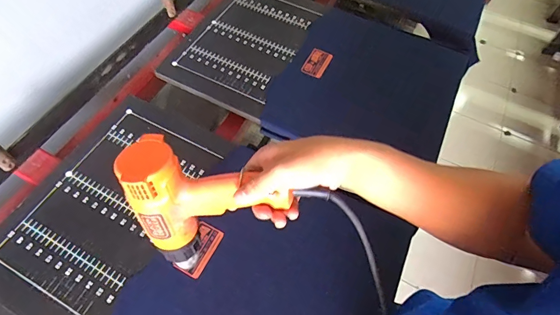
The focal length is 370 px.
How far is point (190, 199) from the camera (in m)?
0.389
